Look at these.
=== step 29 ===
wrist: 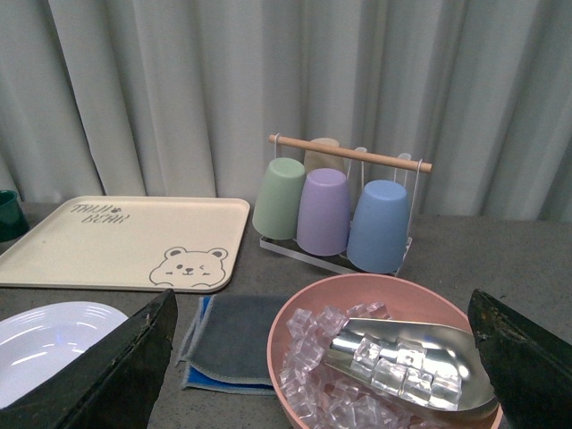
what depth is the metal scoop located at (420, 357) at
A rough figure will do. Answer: approximately 31 centimetres
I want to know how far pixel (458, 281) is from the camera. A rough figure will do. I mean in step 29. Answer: approximately 54 centimetres
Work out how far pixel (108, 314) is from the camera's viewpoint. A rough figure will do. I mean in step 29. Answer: approximately 43 centimetres
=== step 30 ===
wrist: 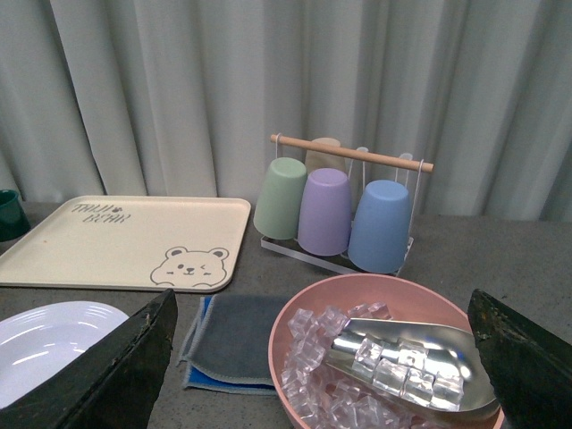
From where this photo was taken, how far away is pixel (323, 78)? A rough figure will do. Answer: approximately 62 centimetres
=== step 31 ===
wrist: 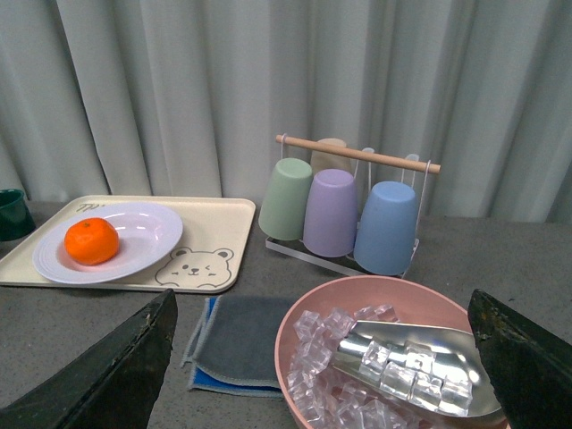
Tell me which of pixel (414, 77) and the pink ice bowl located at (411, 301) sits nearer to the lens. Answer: the pink ice bowl located at (411, 301)
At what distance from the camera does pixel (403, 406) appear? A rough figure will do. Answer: approximately 29 centimetres
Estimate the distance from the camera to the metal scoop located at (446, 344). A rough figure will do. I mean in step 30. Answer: approximately 31 centimetres
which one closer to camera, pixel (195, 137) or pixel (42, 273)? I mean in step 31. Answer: pixel (42, 273)
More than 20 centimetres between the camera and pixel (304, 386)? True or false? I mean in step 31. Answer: true
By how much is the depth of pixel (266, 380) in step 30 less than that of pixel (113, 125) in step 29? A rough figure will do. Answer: 27 centimetres
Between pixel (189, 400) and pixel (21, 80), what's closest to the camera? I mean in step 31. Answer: pixel (189, 400)
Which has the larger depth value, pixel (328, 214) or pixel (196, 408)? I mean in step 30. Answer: pixel (328, 214)
